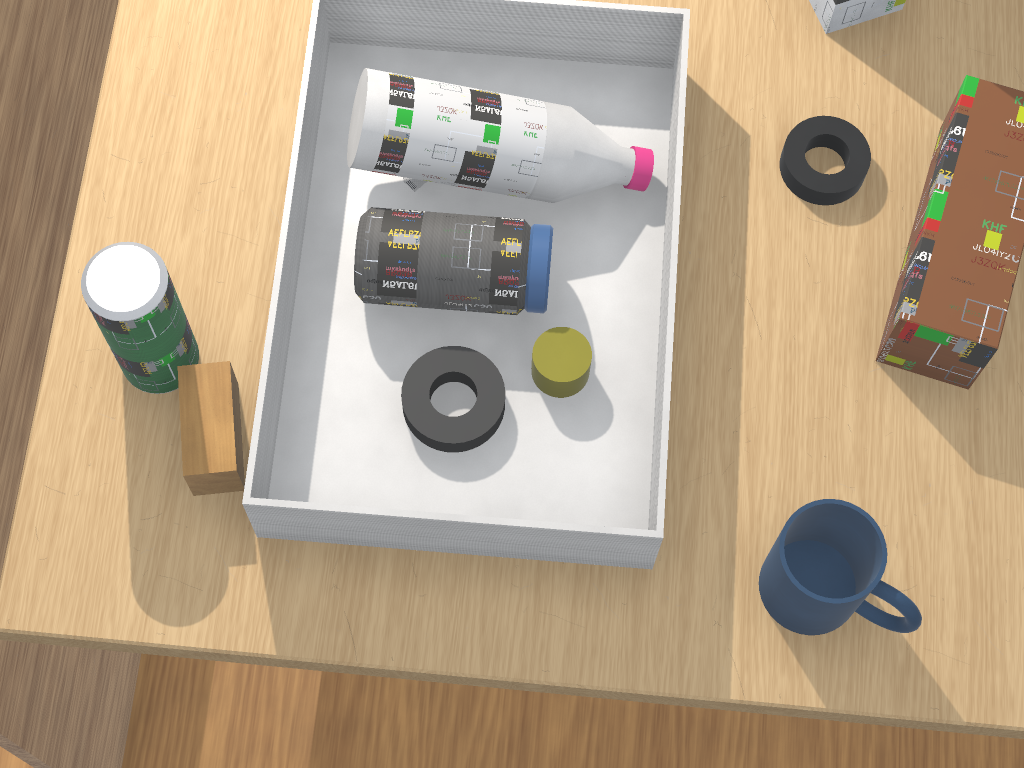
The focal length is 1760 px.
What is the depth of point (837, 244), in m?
1.234
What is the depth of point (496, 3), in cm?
121.8
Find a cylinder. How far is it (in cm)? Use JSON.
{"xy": [561, 362], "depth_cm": 116.4}
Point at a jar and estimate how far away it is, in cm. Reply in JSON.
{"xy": [452, 261], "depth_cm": 115.3}
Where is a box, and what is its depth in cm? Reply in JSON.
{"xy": [962, 241], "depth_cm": 115.3}
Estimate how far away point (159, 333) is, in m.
1.099
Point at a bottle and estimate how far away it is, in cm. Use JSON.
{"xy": [485, 140], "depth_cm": 116.9}
